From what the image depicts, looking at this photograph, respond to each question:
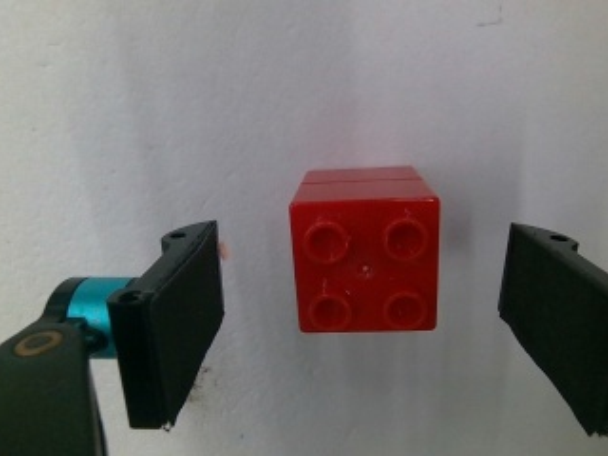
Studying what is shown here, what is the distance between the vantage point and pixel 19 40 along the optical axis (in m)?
0.123

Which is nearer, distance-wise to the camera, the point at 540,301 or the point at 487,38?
the point at 540,301

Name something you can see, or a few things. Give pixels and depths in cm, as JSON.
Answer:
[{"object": "bench", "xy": [318, 86], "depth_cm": 11.7}, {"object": "red toy brick", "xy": [365, 251], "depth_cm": 8.4}]

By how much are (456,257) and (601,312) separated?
0.059 m

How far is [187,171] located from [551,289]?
0.335ft

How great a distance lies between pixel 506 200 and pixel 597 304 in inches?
2.21

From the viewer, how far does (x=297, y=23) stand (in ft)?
0.369

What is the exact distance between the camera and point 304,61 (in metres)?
0.115

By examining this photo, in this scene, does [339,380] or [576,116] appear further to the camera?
[339,380]

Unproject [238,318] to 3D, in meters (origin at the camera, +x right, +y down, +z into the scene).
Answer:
(-0.022, 0.031, 0.141)

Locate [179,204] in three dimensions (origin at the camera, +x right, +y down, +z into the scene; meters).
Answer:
(-0.039, -0.007, 0.131)

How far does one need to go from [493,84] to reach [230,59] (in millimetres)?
73

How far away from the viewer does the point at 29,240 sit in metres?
0.141

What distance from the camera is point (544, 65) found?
10.9 centimetres

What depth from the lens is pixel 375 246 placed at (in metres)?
0.083

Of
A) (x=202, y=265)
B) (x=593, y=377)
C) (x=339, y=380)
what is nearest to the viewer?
(x=593, y=377)

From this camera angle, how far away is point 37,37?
122 mm

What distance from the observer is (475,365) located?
0.137 metres
